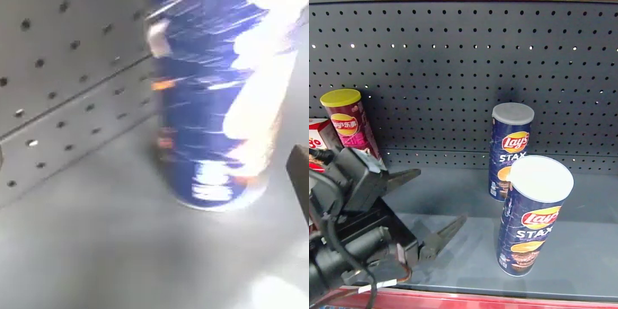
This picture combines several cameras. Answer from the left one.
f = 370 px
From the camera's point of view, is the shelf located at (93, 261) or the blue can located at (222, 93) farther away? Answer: That would be the shelf.
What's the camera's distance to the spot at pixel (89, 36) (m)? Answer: Depth: 0.236 m.
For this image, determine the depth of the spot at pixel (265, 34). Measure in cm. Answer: About 17.6 cm.
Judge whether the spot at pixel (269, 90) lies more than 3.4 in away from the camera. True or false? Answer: true
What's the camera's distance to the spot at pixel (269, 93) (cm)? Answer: 20.1 cm or so.
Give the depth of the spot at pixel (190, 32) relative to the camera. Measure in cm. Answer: It's about 17.3 cm away.
